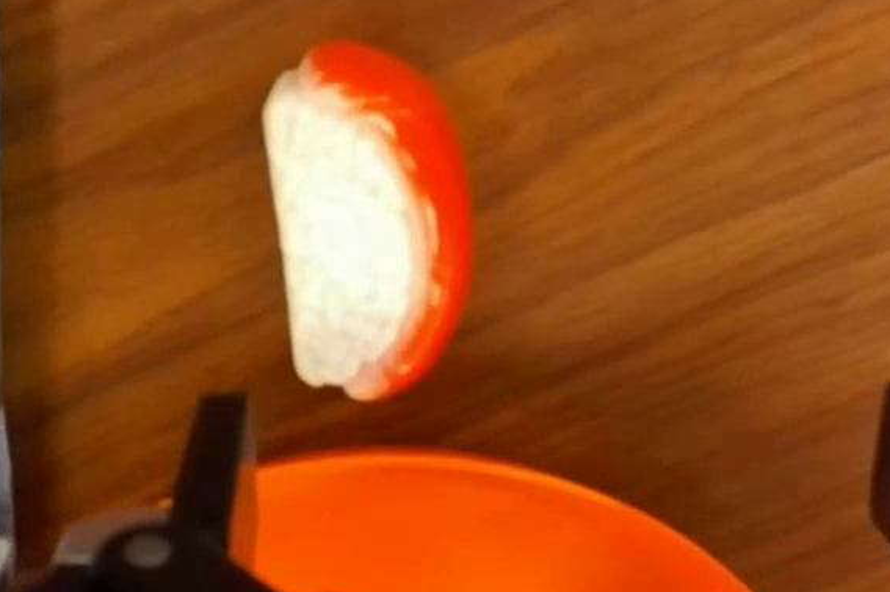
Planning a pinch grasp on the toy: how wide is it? ~3.1 centimeters
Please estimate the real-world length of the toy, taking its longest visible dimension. ~5.7 centimeters
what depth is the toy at ~17.7 centimeters
